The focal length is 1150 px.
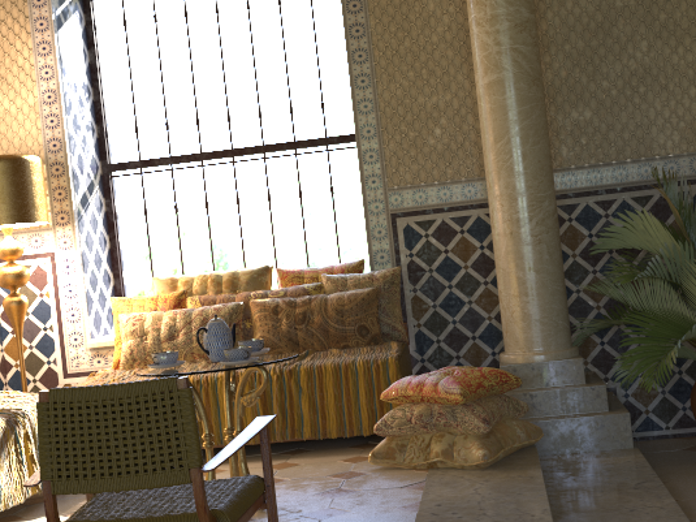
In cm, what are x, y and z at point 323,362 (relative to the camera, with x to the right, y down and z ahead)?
(-21, 85, 963)

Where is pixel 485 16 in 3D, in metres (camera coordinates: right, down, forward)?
(1.16, -2.07, 9.74)

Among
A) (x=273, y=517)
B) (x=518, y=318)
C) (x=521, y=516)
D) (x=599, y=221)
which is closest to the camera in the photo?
(x=273, y=517)

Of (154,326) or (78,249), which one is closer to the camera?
(154,326)

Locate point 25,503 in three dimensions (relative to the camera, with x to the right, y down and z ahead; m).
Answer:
(-2.44, 1.83, 8.70)

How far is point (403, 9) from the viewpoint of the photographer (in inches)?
422

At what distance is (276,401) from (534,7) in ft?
13.1

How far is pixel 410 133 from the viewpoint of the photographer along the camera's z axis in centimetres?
1073

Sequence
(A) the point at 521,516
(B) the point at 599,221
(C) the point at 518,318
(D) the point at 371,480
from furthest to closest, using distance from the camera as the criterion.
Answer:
(B) the point at 599,221 > (C) the point at 518,318 > (D) the point at 371,480 > (A) the point at 521,516

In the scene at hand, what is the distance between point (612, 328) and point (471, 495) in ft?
12.1

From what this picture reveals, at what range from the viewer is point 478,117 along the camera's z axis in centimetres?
1064

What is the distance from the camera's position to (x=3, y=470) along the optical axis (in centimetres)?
787

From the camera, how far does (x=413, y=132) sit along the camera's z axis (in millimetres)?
10728

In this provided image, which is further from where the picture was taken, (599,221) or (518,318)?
(599,221)

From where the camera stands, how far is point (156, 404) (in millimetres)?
4444

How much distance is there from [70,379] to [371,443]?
128 inches

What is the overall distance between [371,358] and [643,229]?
8.04ft

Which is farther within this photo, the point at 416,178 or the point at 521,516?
the point at 416,178

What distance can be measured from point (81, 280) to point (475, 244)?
3810 mm

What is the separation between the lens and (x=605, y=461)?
349 inches

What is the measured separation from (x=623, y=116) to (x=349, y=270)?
286cm

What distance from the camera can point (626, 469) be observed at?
335 inches

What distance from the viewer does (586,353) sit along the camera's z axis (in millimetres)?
10573
